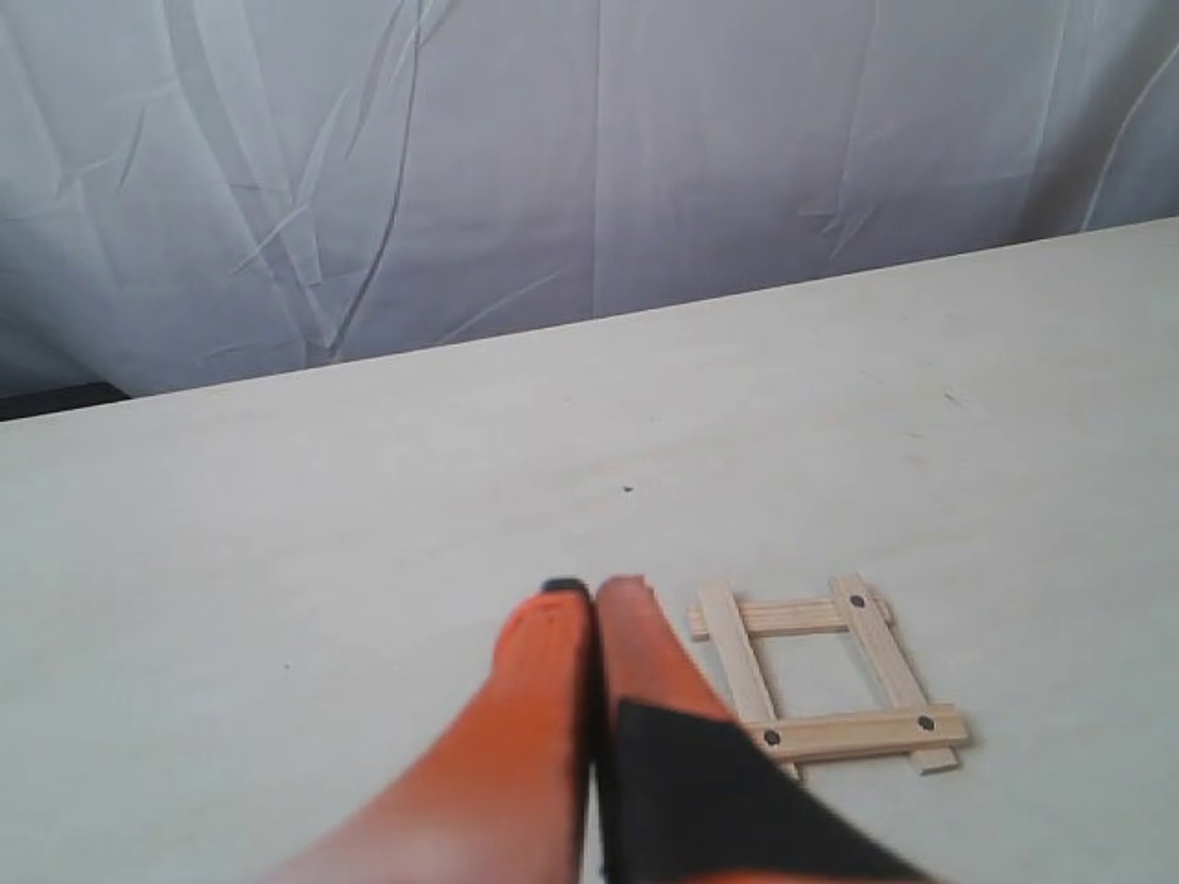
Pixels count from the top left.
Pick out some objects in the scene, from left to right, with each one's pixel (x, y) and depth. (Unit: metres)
- white fabric sheet: [194, 192]; 0.690 m
- wooden square frame: [929, 733]; 0.428 m

